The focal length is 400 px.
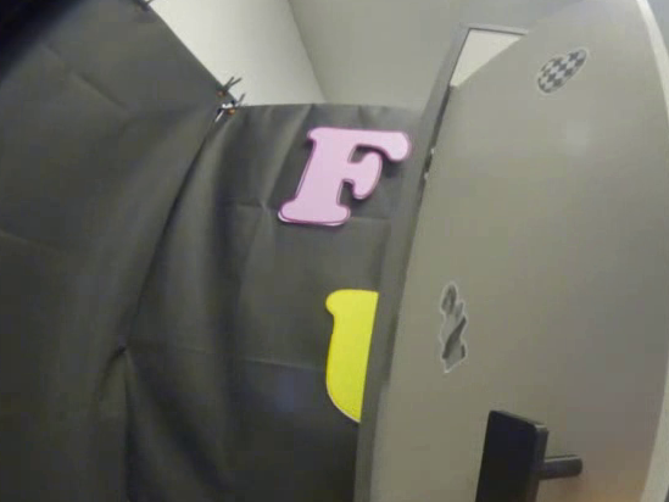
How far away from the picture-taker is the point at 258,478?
76.9 cm

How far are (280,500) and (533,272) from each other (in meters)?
0.895

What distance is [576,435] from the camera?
0.100 metres

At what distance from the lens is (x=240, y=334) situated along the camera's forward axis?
89.3 centimetres

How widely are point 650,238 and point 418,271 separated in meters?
0.222

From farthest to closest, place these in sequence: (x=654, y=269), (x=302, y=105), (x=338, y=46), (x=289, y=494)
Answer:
(x=338, y=46) > (x=302, y=105) > (x=289, y=494) > (x=654, y=269)

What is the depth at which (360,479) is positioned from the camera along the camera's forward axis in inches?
11.56

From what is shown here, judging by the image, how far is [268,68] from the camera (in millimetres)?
1952

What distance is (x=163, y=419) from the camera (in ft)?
2.746

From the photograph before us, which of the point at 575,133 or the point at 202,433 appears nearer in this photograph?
the point at 575,133

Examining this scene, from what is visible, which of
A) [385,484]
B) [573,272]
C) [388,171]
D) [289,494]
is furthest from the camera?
[388,171]

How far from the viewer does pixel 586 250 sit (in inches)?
4.95

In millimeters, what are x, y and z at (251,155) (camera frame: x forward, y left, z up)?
(1111, 262, 319)

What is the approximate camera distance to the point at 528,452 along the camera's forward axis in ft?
0.291

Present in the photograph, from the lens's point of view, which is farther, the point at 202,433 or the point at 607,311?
the point at 202,433

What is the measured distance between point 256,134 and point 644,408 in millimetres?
1219

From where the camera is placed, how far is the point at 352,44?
2225mm

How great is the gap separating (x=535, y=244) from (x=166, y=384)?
0.947m

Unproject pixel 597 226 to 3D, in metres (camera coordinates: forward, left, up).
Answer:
(0.123, -0.097, 0.015)

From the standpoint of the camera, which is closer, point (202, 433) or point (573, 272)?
point (573, 272)

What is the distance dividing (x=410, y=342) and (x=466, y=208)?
0.123m

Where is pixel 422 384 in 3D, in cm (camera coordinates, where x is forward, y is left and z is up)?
(24.6, -5.7, -10.3)

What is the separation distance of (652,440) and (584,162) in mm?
132
